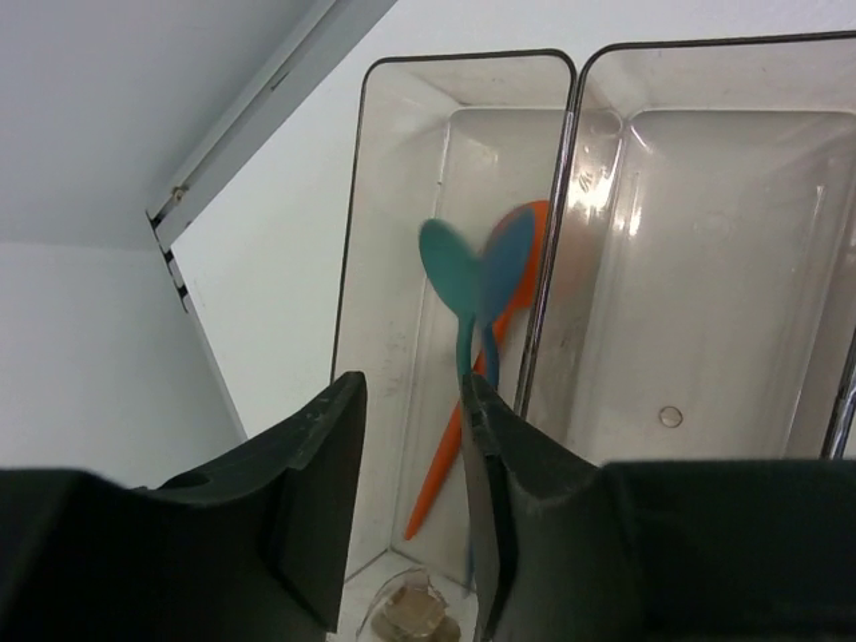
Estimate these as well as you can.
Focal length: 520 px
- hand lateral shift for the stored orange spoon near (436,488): right 0.8 centimetres
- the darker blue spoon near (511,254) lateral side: right
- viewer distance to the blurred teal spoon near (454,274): 22.6 centimetres
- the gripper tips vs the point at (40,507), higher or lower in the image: higher
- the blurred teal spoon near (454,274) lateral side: right
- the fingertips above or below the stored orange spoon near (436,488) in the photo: above
